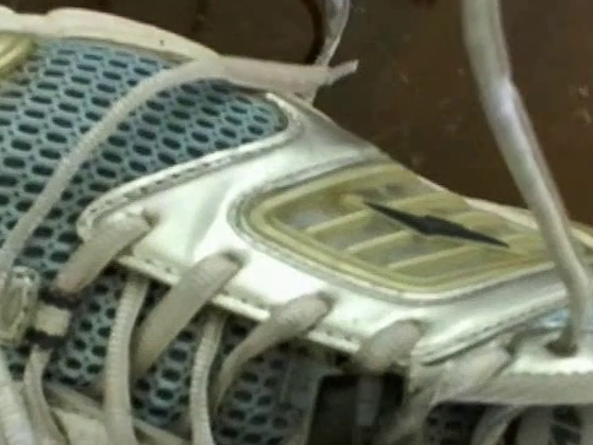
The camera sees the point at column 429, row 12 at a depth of 25.9 centimetres.
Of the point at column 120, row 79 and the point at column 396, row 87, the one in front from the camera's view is the point at column 120, row 79.
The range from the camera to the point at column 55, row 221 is 17.4 centimetres.
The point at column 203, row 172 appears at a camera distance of 17.6 centimetres.
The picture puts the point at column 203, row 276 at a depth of 16.3 centimetres.
